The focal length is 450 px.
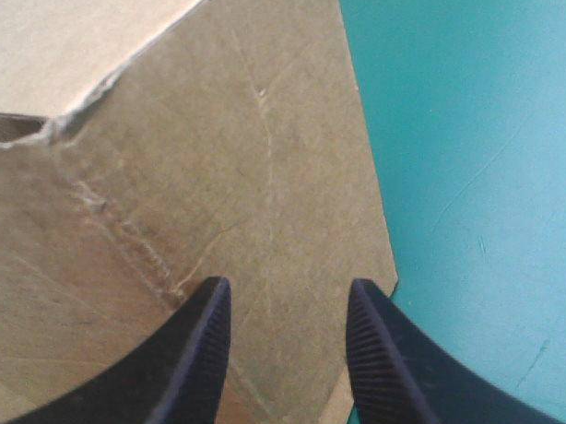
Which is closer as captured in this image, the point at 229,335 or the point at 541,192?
the point at 229,335

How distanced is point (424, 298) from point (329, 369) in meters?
0.068

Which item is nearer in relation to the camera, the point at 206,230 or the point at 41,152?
the point at 41,152

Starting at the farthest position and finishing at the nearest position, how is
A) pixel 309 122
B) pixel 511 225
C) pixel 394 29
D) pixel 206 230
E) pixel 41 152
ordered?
pixel 394 29
pixel 511 225
pixel 309 122
pixel 206 230
pixel 41 152

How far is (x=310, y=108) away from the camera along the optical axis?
148 mm

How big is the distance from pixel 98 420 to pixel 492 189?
23.0cm

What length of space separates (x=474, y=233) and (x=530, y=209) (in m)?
0.029

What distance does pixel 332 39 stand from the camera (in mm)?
151

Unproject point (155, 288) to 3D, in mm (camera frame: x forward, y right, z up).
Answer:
(108, -30, -18)

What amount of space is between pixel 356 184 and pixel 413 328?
101 millimetres

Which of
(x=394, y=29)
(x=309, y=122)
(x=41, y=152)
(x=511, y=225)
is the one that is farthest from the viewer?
(x=394, y=29)

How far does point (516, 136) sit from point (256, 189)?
0.183m

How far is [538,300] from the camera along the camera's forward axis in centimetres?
21.3

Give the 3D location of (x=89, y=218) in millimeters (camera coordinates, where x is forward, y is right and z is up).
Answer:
(93, -39, -1)

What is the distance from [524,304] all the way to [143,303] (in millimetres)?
178

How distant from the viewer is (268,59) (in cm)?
12.4

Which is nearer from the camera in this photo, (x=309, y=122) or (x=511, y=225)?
(x=309, y=122)

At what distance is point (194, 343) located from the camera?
87 mm

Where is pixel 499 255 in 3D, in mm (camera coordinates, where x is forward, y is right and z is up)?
(228, 107, -21)

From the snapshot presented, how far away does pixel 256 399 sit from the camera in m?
0.152

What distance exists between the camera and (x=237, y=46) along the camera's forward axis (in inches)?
4.43

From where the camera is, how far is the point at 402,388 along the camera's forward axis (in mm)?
75

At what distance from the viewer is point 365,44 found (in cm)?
32.5
